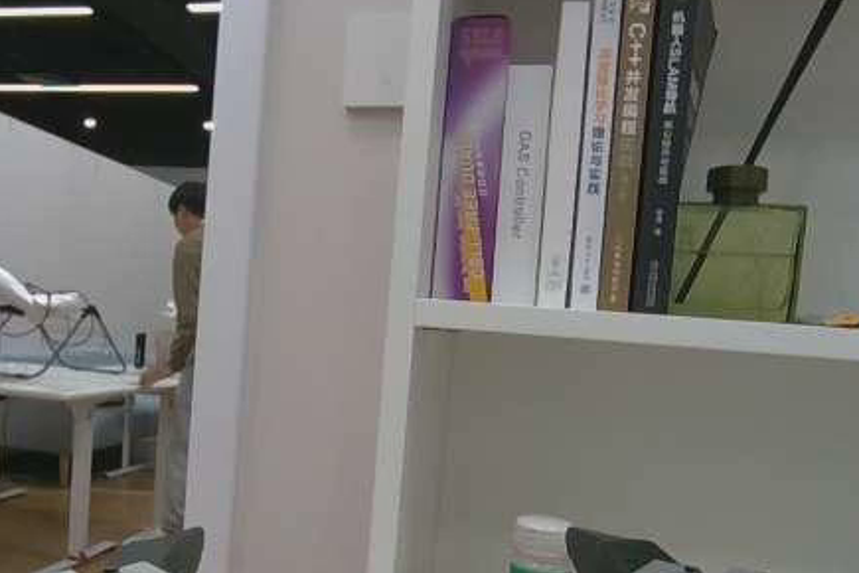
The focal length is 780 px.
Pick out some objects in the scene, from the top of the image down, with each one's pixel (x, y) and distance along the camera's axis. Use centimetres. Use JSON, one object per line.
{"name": "purple box", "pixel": [476, 76], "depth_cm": 54.9}
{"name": "white book", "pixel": [526, 119], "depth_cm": 54.2}
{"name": "white book", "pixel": [565, 119], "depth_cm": 53.0}
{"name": "green glass diffuser bottle", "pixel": [737, 255], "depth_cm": 56.2}

